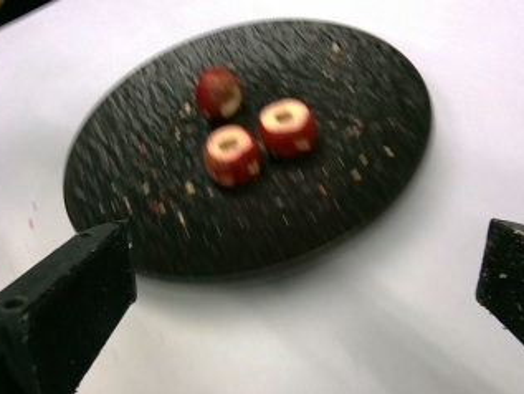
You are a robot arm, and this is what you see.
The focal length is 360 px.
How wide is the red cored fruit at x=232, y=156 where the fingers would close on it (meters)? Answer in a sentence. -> I'd put it at 0.028m.
